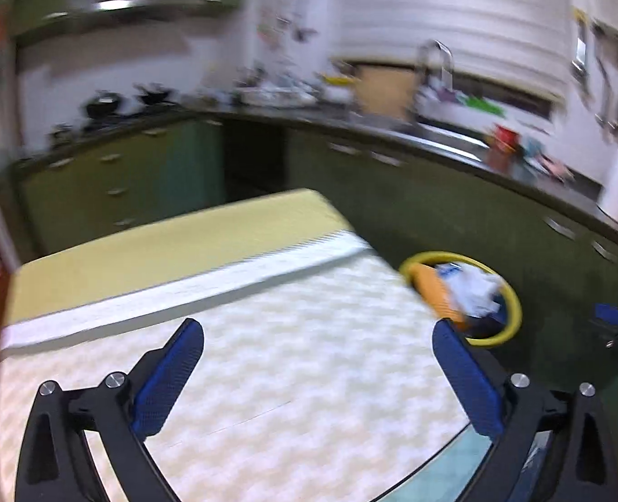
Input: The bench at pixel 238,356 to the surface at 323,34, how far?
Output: 184.5 centimeters
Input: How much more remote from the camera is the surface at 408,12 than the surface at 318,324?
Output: 69.8 centimeters
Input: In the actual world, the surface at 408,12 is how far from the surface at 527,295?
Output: 147.9 centimeters
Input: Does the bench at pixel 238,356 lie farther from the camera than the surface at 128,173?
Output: no
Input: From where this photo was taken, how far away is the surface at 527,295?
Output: 70.6 centimeters
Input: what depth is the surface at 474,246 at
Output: 79.3 centimeters
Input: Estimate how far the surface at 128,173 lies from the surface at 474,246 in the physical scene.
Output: 184.0 centimeters
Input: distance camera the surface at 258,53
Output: 172.6 centimeters
